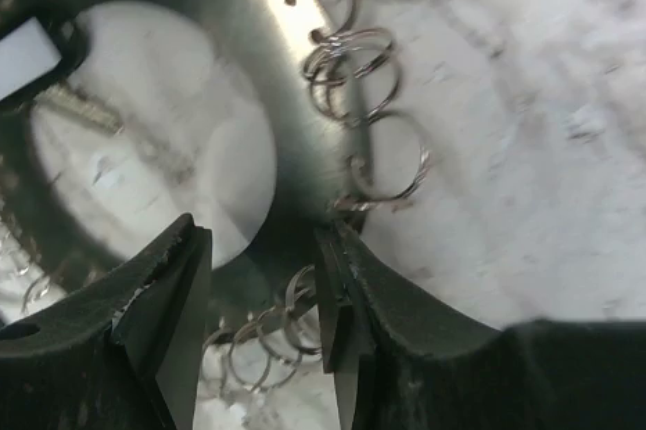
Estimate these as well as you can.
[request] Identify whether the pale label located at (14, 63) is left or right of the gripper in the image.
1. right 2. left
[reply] 2. left
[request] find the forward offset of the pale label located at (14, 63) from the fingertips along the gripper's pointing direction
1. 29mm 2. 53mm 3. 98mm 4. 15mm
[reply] 2. 53mm
